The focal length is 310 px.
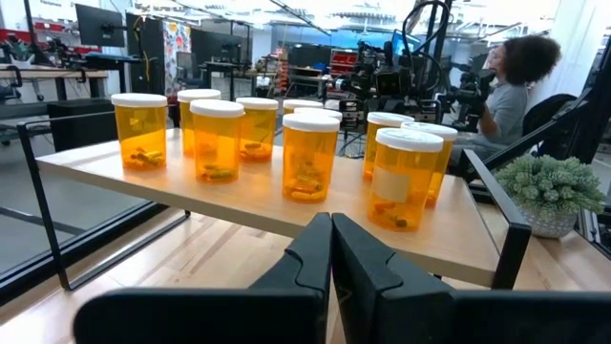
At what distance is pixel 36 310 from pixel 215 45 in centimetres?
459.0

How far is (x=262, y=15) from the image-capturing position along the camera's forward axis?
4145 millimetres

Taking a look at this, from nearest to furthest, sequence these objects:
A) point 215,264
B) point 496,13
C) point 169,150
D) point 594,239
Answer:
point 169,150, point 215,264, point 594,239, point 496,13

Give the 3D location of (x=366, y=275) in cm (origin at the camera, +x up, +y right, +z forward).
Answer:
(-2.1, 1.2, 6.5)

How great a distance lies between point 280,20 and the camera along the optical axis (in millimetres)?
4093

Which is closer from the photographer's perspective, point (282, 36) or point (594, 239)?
point (594, 239)

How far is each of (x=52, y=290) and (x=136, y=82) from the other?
13.750 ft

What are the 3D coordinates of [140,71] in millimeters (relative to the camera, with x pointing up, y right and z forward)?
(1293, -2084, 3837)

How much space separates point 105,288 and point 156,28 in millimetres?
4516

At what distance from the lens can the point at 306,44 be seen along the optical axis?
13.403 feet

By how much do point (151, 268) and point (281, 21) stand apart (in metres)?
4.29

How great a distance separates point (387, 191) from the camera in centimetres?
21.3

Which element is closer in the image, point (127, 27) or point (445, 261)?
point (445, 261)

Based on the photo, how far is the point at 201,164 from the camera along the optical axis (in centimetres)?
27.0

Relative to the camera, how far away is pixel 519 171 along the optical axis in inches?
21.94

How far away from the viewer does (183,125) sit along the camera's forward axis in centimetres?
32.7

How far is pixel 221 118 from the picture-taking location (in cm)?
25.1
